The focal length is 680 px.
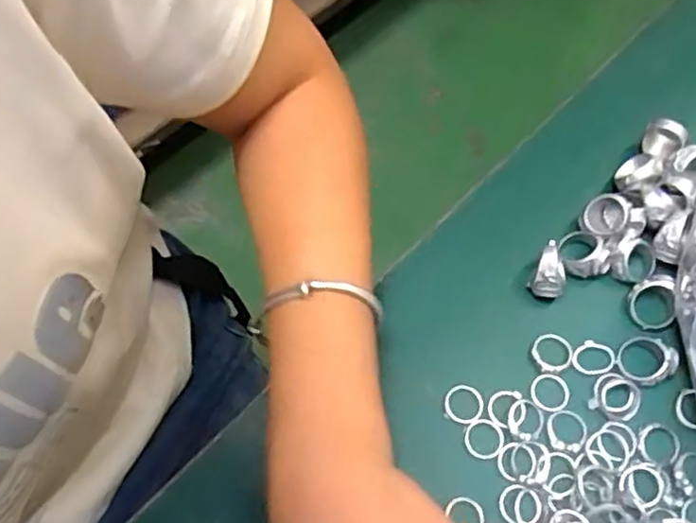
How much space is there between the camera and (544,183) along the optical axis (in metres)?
0.405

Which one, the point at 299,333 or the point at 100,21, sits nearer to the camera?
the point at 100,21

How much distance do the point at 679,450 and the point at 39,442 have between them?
303mm

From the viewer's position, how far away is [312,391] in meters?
0.296

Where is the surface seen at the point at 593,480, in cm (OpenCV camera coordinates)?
(12.4, 11.1, 33.8)

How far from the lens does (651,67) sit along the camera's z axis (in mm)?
432

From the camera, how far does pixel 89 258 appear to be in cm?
27.3

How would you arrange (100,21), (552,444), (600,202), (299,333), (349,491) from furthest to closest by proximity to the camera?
(600,202) → (552,444) → (299,333) → (349,491) → (100,21)

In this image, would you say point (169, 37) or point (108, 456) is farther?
point (108, 456)

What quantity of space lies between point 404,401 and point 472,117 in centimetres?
108.3

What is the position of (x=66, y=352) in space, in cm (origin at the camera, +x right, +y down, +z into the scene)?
(-10.9, 3.5, 26.7)

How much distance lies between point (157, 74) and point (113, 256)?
0.257 ft

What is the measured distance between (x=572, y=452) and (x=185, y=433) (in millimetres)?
246

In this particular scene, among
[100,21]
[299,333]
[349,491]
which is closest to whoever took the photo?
[100,21]

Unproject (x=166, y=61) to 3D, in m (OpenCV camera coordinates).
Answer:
(-0.072, -0.079, 0.274)

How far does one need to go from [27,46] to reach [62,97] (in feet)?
0.071

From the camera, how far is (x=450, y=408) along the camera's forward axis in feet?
1.161

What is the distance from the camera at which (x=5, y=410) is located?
0.804 ft

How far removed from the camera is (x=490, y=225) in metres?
0.396

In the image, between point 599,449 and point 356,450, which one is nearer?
point 356,450

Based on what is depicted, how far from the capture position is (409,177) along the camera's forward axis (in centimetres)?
138.2

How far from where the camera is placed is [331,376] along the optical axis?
0.977ft

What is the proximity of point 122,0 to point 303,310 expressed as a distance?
145 millimetres
